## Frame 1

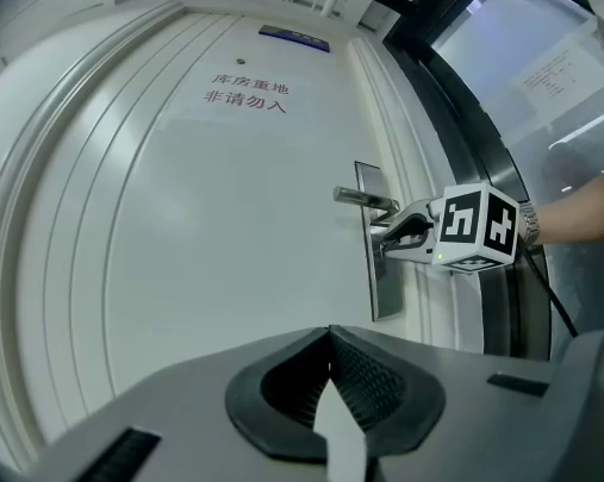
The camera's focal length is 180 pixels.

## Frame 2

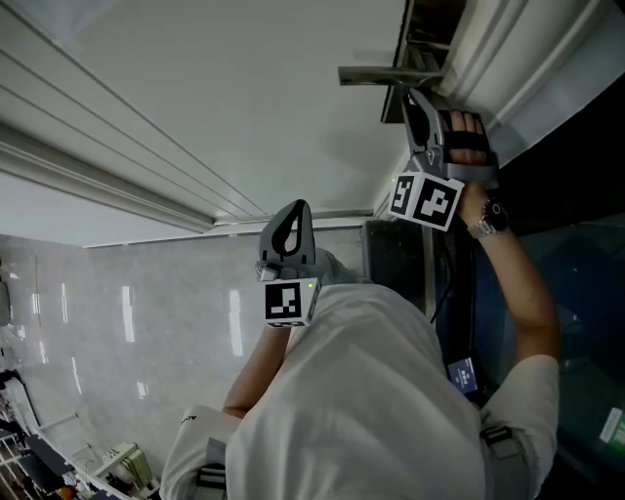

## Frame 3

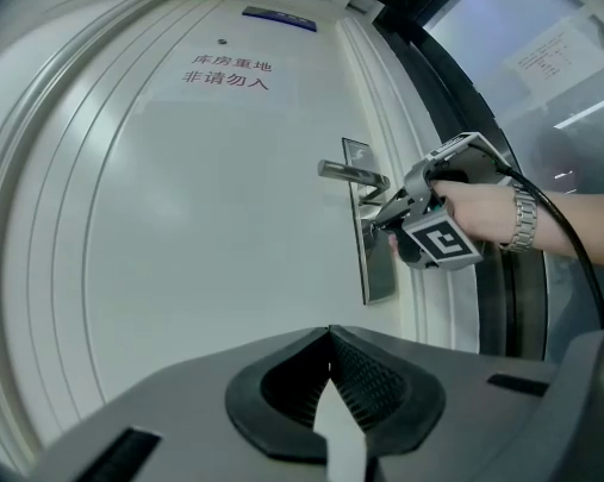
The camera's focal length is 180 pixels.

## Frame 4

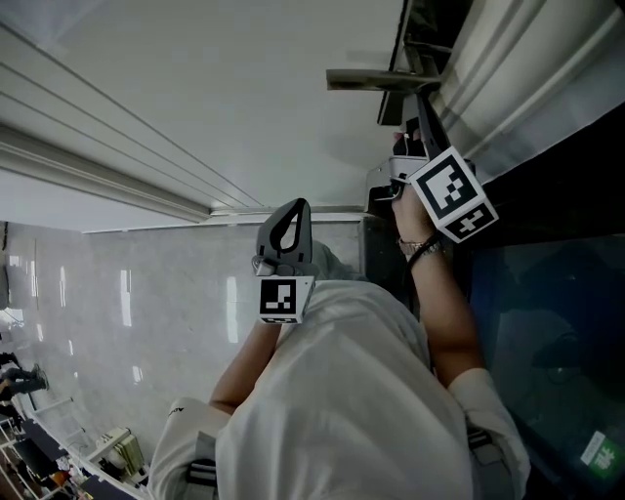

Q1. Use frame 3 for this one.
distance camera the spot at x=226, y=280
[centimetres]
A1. around 23.4 cm

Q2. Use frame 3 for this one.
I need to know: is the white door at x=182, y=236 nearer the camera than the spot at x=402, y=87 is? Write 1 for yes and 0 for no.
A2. 1

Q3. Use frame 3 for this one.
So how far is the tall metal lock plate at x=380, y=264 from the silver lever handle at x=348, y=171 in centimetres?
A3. around 17.1 cm

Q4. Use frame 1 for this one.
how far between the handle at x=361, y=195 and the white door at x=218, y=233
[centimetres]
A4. around 22.6 cm

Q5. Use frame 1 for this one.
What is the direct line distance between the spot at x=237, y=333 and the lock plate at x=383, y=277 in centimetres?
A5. around 26.0 cm

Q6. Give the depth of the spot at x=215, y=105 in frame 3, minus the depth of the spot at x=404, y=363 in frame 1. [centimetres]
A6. 22.0 cm

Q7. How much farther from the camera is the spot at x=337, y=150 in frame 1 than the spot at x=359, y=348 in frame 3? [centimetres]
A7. 28.7 cm

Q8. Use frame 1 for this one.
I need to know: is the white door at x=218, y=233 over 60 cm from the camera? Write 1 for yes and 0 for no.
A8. 0

